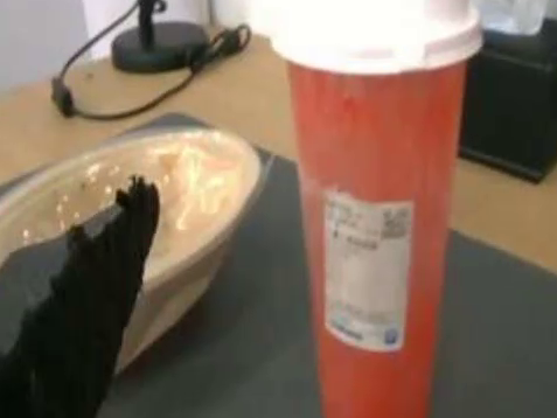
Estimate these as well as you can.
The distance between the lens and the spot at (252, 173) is 417 millimetres.
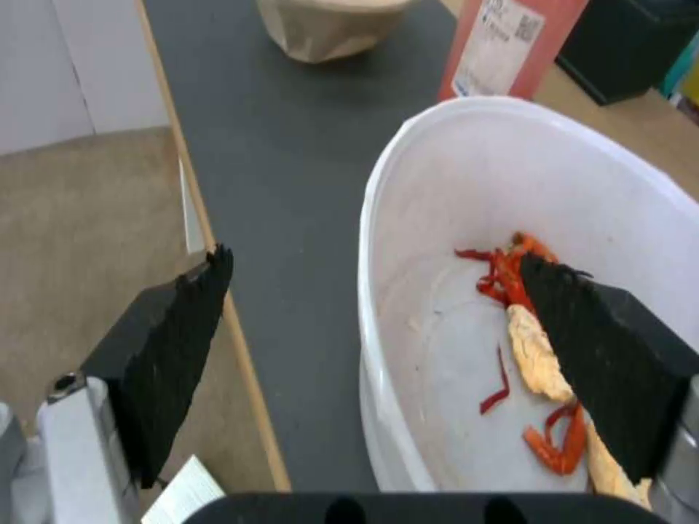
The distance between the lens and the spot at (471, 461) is 208 millimetres.
